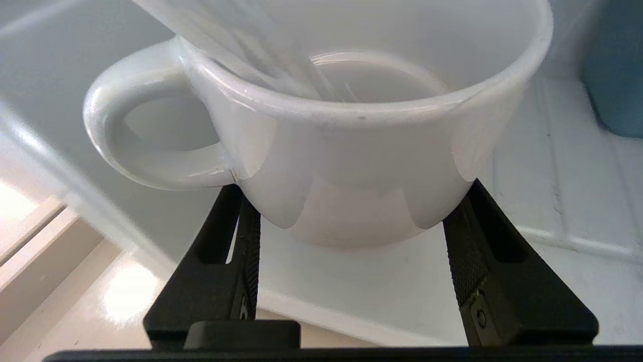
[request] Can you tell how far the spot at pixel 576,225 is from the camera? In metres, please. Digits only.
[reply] 0.155
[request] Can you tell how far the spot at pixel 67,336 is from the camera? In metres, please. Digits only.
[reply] 0.202
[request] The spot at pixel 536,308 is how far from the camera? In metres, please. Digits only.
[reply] 0.071
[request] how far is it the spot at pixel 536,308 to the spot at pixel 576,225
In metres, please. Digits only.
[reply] 0.114
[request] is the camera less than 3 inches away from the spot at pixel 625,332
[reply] no
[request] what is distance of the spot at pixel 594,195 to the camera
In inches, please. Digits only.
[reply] 6.4
